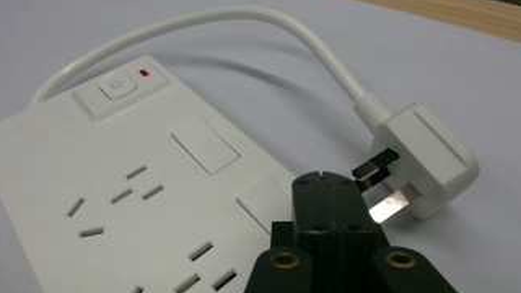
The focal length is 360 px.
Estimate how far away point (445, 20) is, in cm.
27.7
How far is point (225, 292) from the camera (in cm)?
10.1
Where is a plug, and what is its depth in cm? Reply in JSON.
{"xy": [425, 163], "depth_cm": 11.6}
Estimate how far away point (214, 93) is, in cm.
19.7
